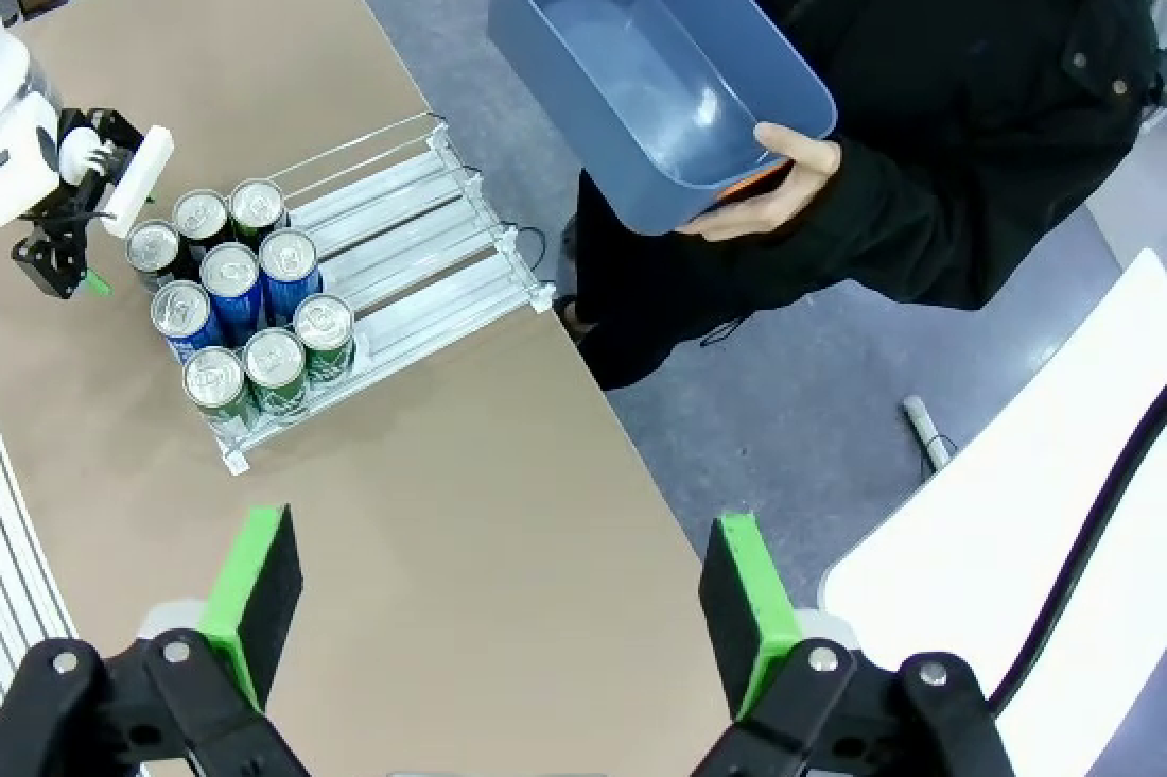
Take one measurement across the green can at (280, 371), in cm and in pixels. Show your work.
Actual size ≈ 5.0 cm
Edges: (246, 374), (305, 369)
Size in the image = √((305 - 246)² + (374 - 369)²) = 59 px
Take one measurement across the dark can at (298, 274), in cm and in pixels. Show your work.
Actual size ≈ 4.9 cm
Edges: (265, 280), (319, 271)
Size in the image = √((319 - 265)² + (280 - 271)²) = 55 px
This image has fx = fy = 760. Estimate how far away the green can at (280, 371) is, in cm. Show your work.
Depth = focal length · actual size / size in the image = 760 · 5.0 / 59 = 64.4 cm
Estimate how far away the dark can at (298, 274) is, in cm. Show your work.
Depth = focal length · actual size / size in the image = 760 · 4.9 / 55 = 67.7 cm
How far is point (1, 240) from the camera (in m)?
0.74
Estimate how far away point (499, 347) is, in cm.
80.5
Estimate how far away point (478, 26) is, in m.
2.09
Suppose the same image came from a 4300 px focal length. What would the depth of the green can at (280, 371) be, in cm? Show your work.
Depth = focal length · actual size / size in the image = 4300 · 5.0 / 59 = 364.4 cm
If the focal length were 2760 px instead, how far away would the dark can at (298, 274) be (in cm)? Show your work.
Depth = focal length · actual size / size in the image = 2760 · 4.9 / 55 = 245.9 cm
